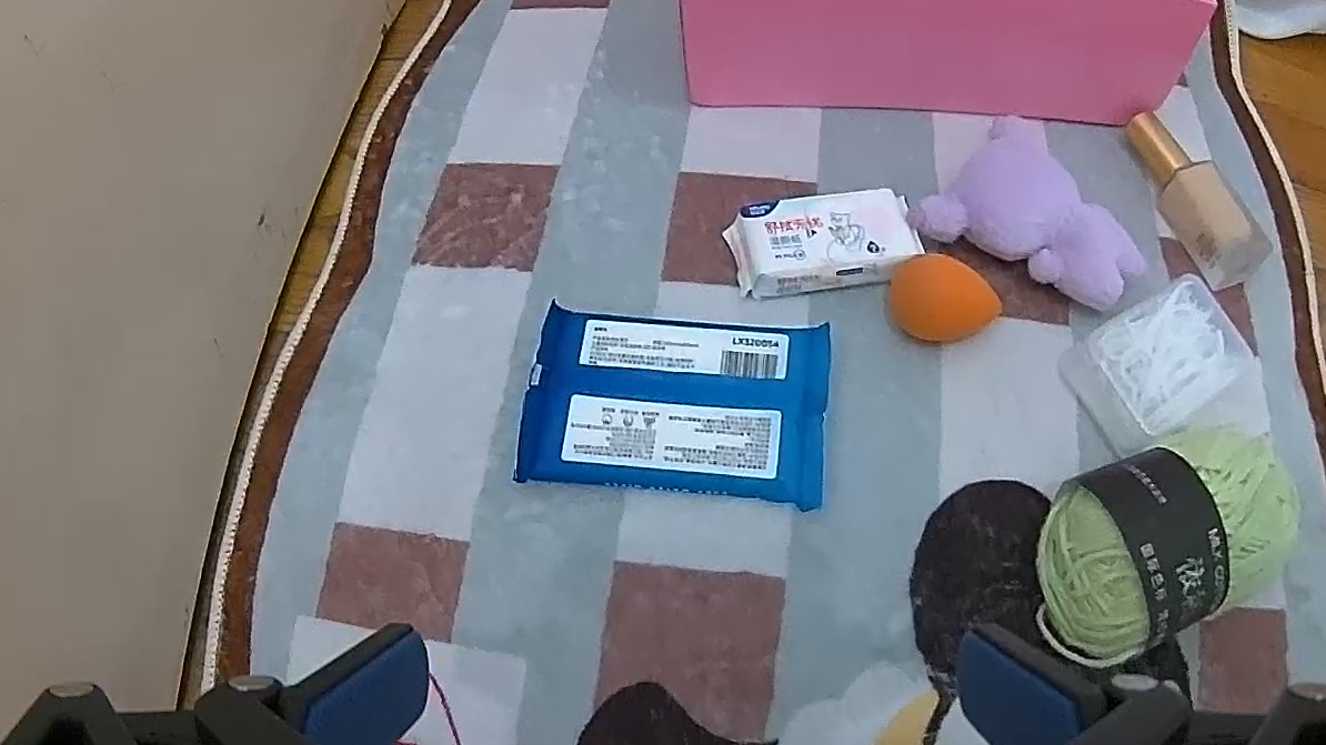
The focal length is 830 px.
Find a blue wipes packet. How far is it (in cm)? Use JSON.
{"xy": [630, 399], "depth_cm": 34.7}
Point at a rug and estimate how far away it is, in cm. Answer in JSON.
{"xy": [666, 678], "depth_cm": 31.8}
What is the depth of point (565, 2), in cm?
46.6
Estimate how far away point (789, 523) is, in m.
0.340
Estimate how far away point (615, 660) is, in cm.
32.2
